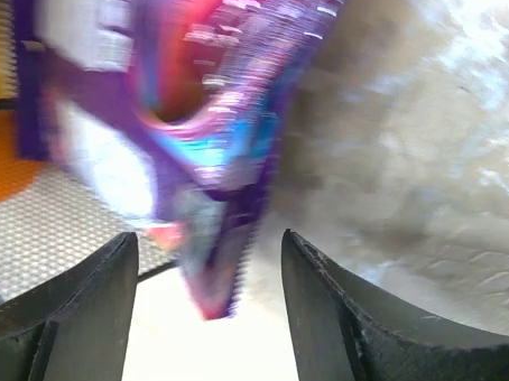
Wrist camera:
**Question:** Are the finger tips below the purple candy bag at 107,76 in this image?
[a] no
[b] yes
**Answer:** b

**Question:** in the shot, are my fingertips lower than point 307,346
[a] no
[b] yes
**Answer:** a

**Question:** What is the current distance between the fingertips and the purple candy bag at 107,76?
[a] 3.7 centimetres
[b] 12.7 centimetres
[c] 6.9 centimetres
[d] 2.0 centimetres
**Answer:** c

